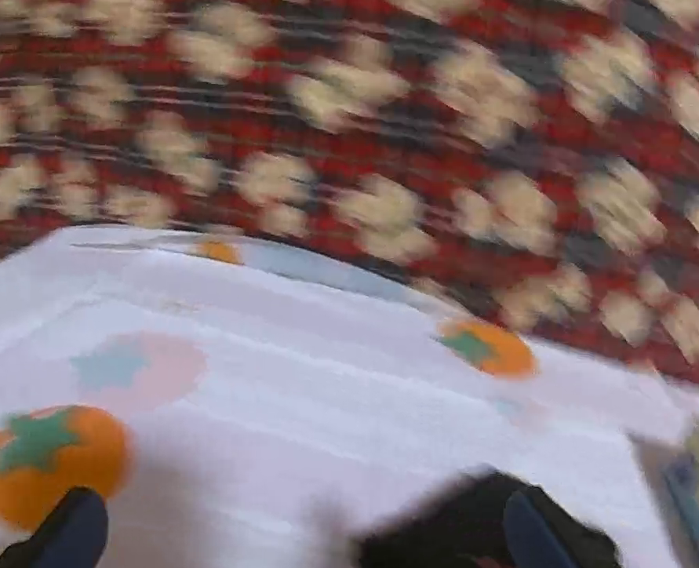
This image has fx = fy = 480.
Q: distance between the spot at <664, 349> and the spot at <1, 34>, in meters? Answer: 0.789 meters
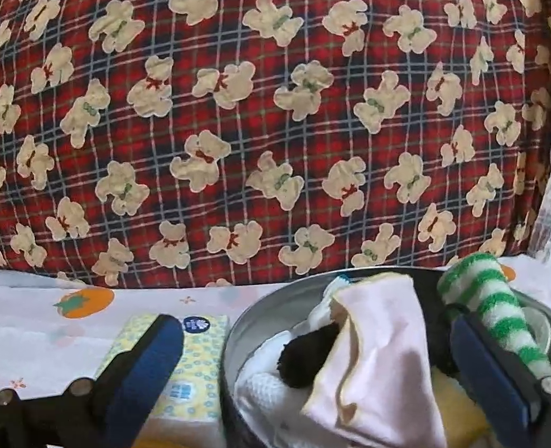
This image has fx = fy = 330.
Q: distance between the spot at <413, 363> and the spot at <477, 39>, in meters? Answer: 0.490 meters
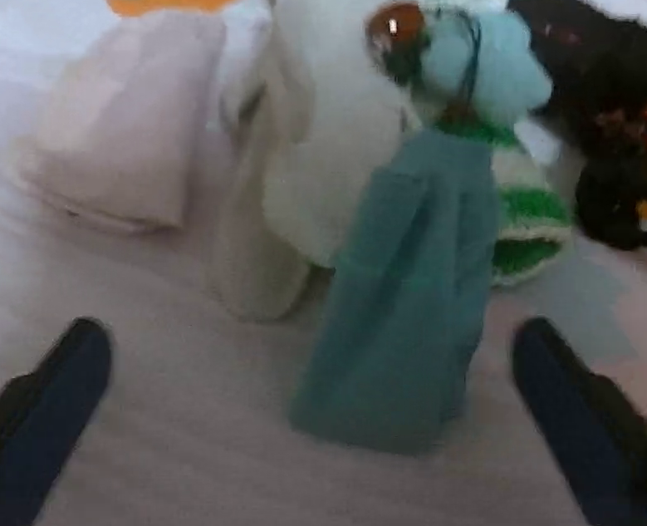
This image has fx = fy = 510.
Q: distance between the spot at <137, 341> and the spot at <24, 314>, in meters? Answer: 0.037 meters
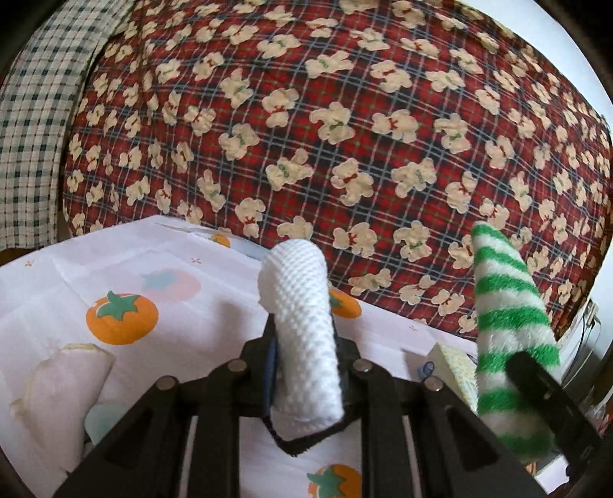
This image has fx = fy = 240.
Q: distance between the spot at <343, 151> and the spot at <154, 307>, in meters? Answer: 0.344 meters
